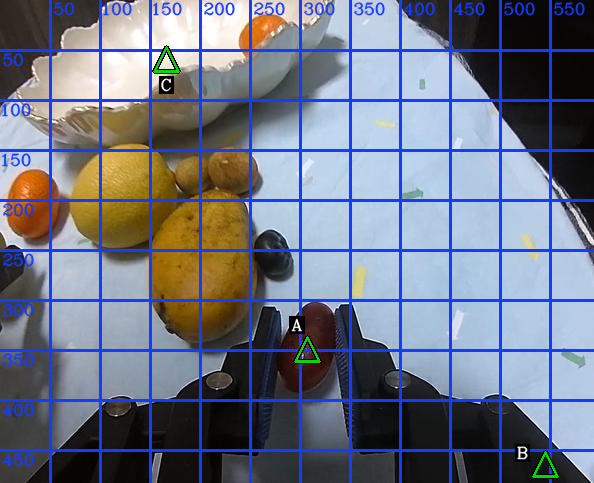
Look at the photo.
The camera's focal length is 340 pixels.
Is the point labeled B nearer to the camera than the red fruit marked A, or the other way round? point labeled B
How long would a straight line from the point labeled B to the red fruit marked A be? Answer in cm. 8.3
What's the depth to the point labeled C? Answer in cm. 28.9
